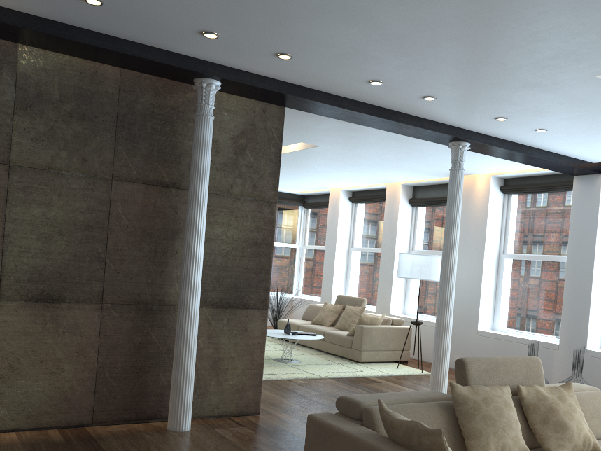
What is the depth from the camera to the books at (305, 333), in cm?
920.1
